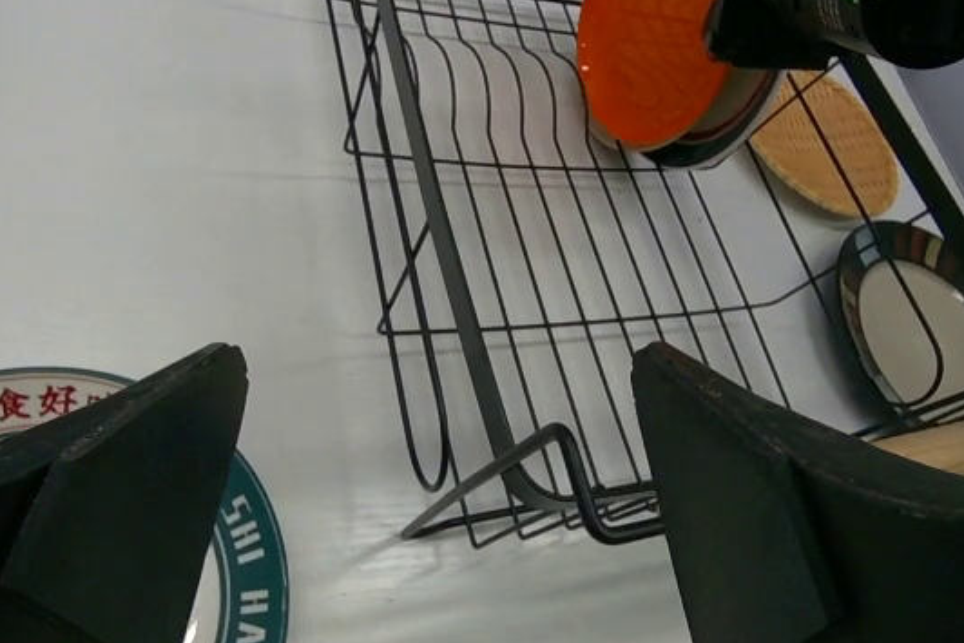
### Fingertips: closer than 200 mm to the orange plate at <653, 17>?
Nope

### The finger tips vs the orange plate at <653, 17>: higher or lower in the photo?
Lower

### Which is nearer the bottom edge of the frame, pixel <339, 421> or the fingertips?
Pixel <339, 421>

